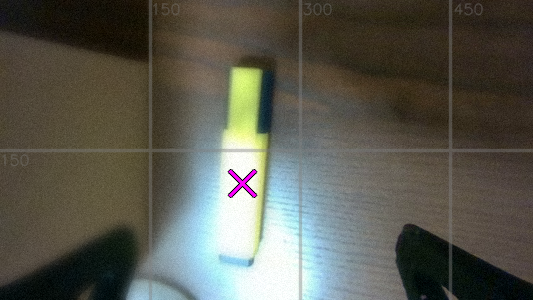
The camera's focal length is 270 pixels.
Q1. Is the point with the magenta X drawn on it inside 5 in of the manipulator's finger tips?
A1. Yes

